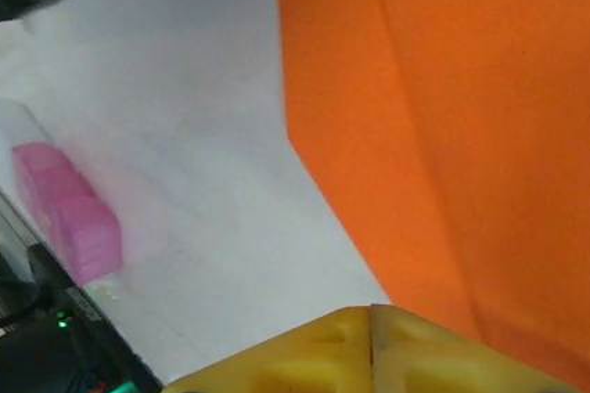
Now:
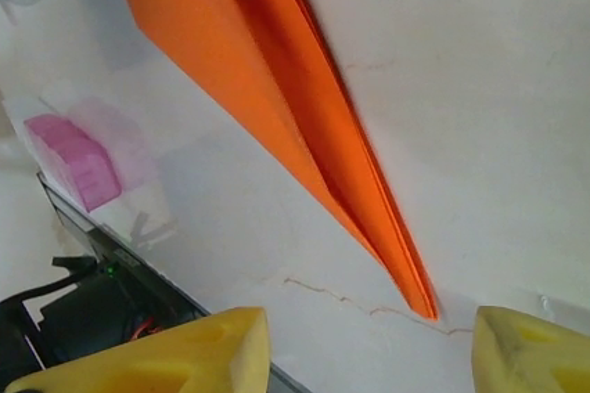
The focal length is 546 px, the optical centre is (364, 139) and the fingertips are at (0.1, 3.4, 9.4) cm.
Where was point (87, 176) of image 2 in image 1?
[92, 250]
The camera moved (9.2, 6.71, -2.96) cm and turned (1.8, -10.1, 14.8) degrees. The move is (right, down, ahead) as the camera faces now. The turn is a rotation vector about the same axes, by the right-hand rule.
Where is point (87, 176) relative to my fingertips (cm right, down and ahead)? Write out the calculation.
Same point in image 1: (92, 250)
Lens distortion: small
With the camera's turn undone = (92, 250) rotated by (-1.8, 10.1, -14.8) degrees = (237, 311)
Disparity in x = 237 - 87 = 150 px
Pixels from centre = 237 - 364 = -127 px
Depth = (focal length * move right - pixels from centre * move ahead) / disparity = (546 * 9.2 - (-127) * (-2.96)) / 150 = (5023.2 - 375.92) / 150 = 4647.28 / 150 = 31.0 cm
Right of the camera = (x - centre x) * depth / focal length = (87 - 364) * 31.0 / 546 = -15.7 cm
Down from the camera = (y - centre y) * depth / focal length = (176 - 139) * 31.0 / 546 = 2.1 cm
From the fingertips = (right, down, depth) - fingertips = (-15.7, 2.1, 31.0) - (0.1, 3.4, 9.4) = (-15.8, -1.3, 21.6) cm
Is that point where the fingertips would close? no
